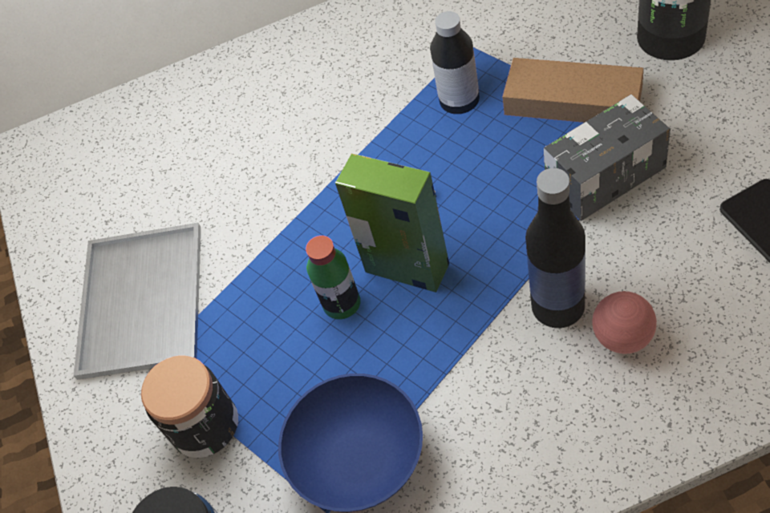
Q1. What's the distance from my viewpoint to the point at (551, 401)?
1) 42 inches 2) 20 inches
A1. 1

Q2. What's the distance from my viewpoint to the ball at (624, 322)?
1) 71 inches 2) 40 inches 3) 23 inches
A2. 2

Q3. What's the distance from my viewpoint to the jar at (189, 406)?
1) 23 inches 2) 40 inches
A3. 2

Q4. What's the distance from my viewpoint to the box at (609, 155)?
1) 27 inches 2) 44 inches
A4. 2

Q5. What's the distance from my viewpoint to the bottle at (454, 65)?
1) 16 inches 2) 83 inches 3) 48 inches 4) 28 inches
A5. 3

